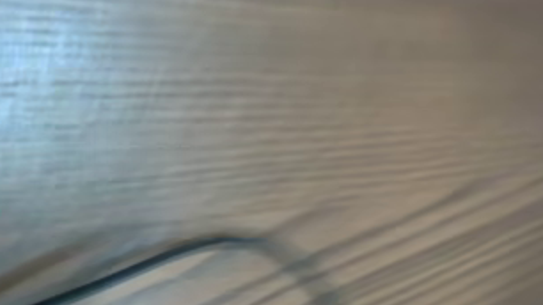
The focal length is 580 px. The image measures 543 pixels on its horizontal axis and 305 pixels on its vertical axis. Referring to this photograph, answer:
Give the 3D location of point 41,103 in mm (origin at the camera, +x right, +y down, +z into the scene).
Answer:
(-71, -15, 174)

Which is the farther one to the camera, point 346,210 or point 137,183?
point 346,210

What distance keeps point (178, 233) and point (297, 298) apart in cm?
6.7

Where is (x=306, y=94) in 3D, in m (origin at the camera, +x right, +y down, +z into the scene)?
(0.013, -0.022, 0.236)

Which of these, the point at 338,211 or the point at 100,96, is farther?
the point at 338,211

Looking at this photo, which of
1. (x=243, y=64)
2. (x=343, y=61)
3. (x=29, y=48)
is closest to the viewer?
(x=29, y=48)

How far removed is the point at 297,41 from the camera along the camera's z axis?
9.12 inches

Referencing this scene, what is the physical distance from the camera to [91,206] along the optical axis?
18.6cm

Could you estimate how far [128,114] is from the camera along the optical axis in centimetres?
19.2

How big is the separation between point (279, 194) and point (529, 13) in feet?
0.59

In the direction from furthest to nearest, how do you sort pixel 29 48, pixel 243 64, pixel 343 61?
pixel 343 61, pixel 243 64, pixel 29 48

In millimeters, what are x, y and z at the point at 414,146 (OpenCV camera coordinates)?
(66, -2, 278)

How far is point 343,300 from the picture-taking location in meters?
0.26

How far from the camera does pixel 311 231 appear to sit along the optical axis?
24.4cm

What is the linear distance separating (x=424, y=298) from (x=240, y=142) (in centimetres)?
14.1

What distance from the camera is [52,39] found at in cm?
17.5

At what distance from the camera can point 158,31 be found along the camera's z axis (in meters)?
0.20

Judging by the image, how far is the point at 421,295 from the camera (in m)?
0.29

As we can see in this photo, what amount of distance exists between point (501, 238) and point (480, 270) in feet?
0.08

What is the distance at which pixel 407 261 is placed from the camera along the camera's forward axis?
28.3 centimetres

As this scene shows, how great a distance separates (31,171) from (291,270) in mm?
115

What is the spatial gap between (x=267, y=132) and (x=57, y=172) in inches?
3.24
